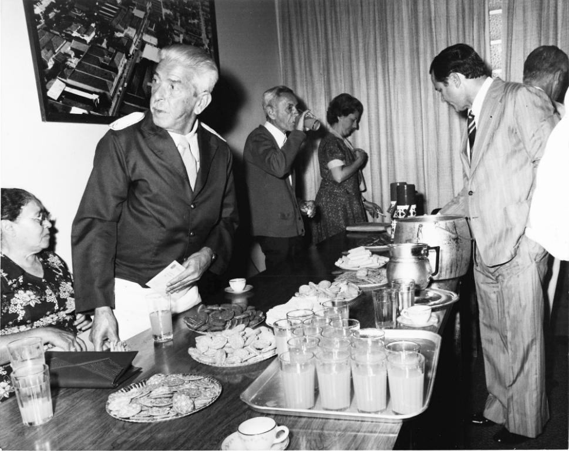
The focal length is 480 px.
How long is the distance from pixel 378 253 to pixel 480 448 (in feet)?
3.56

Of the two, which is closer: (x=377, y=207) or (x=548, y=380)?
(x=548, y=380)

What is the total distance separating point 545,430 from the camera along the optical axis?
2.33 m

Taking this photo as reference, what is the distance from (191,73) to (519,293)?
1708 millimetres

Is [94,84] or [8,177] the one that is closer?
[8,177]

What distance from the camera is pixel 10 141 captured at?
7.46 ft

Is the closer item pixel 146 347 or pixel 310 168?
pixel 146 347

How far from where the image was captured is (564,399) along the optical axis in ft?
8.78

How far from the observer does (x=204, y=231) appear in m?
2.13

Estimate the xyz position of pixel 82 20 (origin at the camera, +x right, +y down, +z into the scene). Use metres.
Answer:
(-1.12, -1.13, 2.65)

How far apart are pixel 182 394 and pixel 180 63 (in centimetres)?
139

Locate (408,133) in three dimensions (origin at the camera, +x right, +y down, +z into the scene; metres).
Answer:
(1.33, -0.99, 5.14)

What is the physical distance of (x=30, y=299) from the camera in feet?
7.02

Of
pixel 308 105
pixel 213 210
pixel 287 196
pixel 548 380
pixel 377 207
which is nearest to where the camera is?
pixel 213 210

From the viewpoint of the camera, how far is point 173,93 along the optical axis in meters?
1.97

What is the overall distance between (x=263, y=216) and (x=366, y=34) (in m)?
2.79

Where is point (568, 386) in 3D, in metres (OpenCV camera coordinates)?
(1.67, 0.95, 2.82)

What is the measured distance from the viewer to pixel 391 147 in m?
5.23

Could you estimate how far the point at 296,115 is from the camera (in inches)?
135

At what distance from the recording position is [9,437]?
997mm

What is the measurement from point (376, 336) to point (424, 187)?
4.28 meters

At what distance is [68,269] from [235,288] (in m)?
1.09

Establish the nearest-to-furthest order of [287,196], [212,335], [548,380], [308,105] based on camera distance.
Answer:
[212,335]
[548,380]
[287,196]
[308,105]
